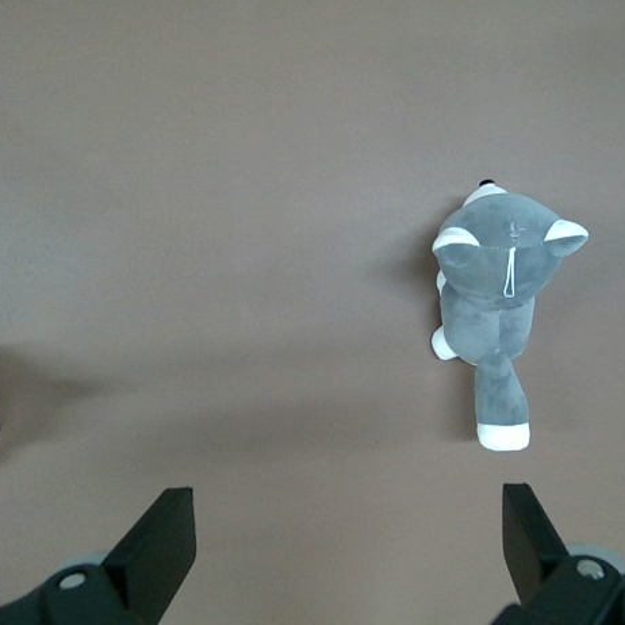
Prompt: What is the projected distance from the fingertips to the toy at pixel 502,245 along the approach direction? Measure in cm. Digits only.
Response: 31.1

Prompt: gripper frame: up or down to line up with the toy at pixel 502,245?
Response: up

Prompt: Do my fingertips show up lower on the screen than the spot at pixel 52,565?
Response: no

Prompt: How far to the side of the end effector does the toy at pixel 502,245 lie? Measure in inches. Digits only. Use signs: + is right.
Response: 4.7

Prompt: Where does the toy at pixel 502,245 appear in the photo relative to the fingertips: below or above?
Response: above

